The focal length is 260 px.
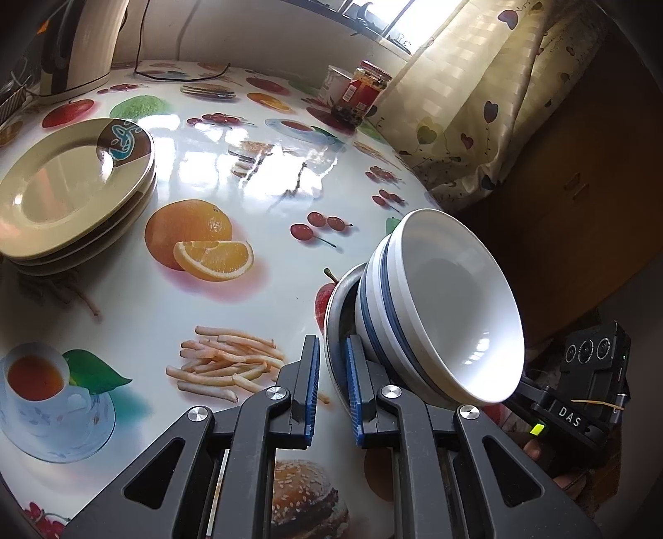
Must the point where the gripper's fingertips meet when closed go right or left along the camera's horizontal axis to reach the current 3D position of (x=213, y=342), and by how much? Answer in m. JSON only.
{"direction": "left", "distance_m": 0.064}

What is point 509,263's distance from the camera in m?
0.821

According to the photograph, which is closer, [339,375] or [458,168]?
[339,375]

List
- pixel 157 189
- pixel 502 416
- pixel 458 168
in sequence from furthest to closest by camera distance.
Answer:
pixel 458 168
pixel 502 416
pixel 157 189

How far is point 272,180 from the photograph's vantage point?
0.740ft

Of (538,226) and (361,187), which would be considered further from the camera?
(538,226)

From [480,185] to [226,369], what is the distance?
2.364ft

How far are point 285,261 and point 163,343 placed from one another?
102 millimetres

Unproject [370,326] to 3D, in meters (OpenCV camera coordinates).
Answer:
(0.017, 0.020, 0.104)

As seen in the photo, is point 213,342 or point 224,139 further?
point 224,139

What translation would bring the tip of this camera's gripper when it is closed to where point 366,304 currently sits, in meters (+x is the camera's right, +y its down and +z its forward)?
(0.016, -0.024, -0.023)

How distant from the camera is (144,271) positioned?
125 millimetres

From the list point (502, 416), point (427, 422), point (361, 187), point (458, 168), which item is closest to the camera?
point (427, 422)

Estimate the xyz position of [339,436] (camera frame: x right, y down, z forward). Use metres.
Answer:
(0.006, 0.094, 0.131)

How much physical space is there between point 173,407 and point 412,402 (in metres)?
0.111

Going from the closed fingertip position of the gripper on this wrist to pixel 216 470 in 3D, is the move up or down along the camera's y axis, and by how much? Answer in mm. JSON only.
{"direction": "down", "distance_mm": 24}

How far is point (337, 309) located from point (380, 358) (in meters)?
0.038

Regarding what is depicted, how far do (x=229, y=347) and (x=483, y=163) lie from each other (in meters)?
0.754

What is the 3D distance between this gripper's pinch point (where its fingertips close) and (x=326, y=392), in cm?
3.7

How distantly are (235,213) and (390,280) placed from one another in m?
0.140

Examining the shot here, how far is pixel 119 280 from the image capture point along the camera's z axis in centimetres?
11.3

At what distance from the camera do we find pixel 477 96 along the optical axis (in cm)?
47.9

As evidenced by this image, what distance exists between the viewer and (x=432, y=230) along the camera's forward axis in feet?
0.464

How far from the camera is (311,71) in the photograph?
484 millimetres

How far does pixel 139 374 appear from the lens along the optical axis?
97 mm

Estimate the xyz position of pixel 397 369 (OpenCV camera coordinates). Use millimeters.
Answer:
(28, 37, 96)

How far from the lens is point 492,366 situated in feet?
0.404
